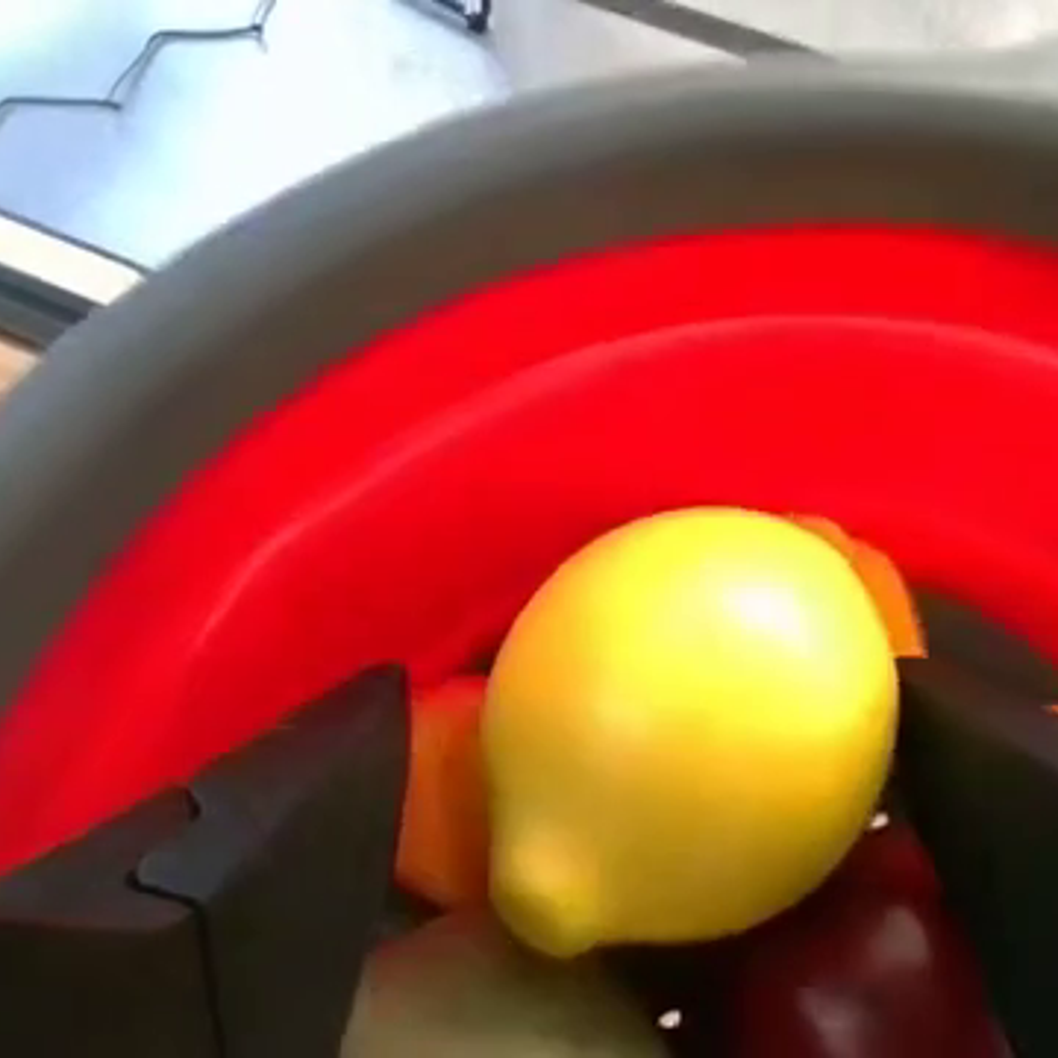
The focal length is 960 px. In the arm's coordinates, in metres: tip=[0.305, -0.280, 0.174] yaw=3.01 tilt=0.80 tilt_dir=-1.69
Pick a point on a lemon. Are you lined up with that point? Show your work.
Lemon: at (692, 689)
Going straight down, the gripper lands at: (669, 690)
Offset right in the picture ≈ 0.001 m
Offset up in the picture ≈ -0.001 m
Picture right, in the arm's axes = (cos(yaw), sin(yaw)) = (cos(3.01), sin(3.01)) = (-0.991, 0.131)
Picture up, in the arm's axes = (-sin(yaw), cos(yaw)) = (-0.131, -0.991)
Move = offset right · picture right + offset up · picture up = 0.001 · (-0.991, 0.131) + (-0.001) · (-0.131, -0.991) = (-0.001, 0.001) m
Target = tip + move = (0.305, -0.280) + (-0.001, 0.001) = (0.304, -0.279) m
Length of the move = √((-0.001)² + 0.001²) = 0.001 m
Lined up (within 0.02 m)? 0.001 < 0.02, so yes
